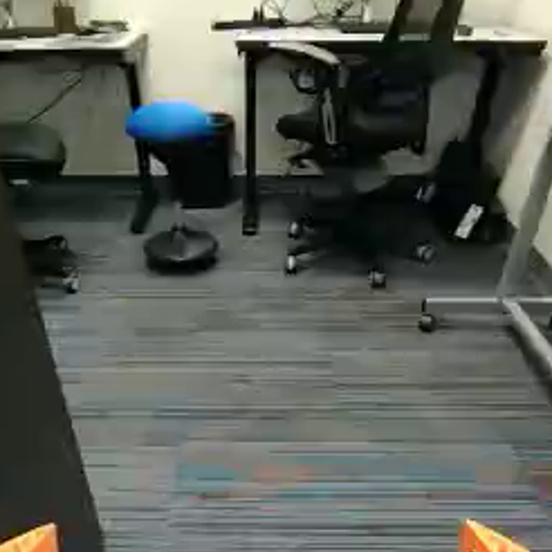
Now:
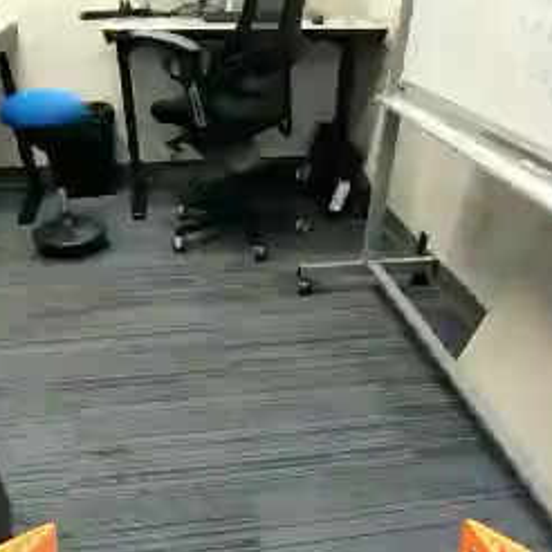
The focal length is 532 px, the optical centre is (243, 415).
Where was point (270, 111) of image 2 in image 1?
[407, 128]
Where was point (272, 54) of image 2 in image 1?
[410, 68]
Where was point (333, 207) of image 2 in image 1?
[459, 233]
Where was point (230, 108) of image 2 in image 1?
[364, 125]
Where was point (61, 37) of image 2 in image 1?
[192, 47]
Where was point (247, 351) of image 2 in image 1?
[362, 391]
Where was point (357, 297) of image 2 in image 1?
[488, 338]
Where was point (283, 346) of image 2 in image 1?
[402, 389]
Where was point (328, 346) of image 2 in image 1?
[453, 394]
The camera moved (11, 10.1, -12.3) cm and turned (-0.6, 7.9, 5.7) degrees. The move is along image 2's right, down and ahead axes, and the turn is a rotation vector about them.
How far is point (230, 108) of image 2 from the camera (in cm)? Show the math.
Match in image 1: (364, 125)
Lens distortion: small
Corrected for the turn = (364, 125) rotated by (0.6, -7.9, -5.7) degrees = (260, 116)
Parallax in x = 260 - 230 = 30 px
Pixels from centre = 260 - 243 = 17 px
Depth = (focal length · move right - pixels from centre · move ahead) / parallax = (532 · 11 - 17 · (-12.3)) / 30 = (5852 - (-209.1)) / 30 = 6061.1 / 30 = 202.0 cm
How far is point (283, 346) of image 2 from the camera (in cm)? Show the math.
Match in image 1: (402, 389)
Lens distortion: small
Corrected for the turn = (402, 389) rotated by (0.6, -7.9, -5.7) degrees = (321, 373)
Parallax in x = 321 - 283 = 38 px
Pixels from centre = 321 - 243 = 78 px
Depth = (focal length · move right - pixels from centre · move ahead) / parallax = (532 · 11 - 78 · (-12.3)) / 38 = (5852 - (-959.4)) / 38 = 6811.4 / 38 = 179.2 cm
